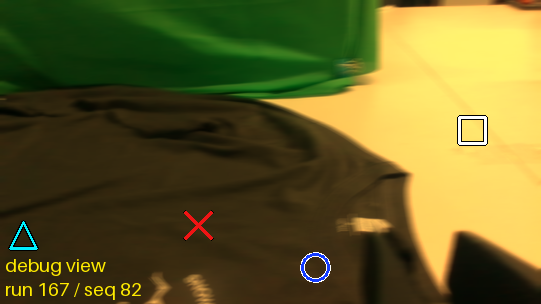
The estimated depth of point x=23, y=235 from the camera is 37.1 cm.
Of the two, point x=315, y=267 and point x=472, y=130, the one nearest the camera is point x=315, y=267.
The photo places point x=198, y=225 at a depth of 37.7 cm.
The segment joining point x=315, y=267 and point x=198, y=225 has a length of 12.3 cm.
